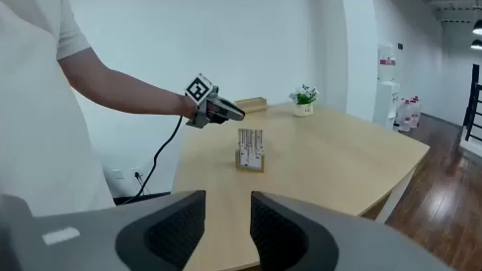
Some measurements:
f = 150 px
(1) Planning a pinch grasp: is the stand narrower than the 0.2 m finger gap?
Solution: yes
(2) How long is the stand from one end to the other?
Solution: 0.134 m
